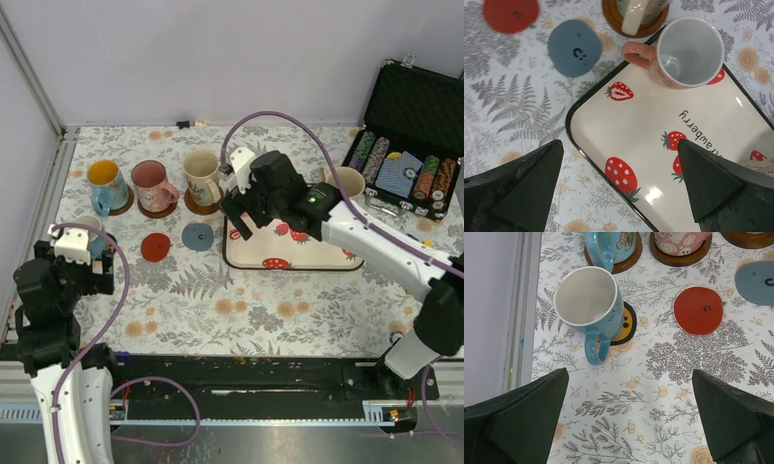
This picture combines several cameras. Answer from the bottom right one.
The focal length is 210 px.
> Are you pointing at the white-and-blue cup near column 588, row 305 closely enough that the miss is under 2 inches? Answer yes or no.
no
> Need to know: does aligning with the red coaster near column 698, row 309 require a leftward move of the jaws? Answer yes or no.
no
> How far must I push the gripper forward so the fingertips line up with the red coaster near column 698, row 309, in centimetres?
18.5 centimetres
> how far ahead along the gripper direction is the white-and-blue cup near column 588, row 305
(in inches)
6.7 inches
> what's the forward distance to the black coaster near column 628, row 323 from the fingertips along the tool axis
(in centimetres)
17.6 centimetres
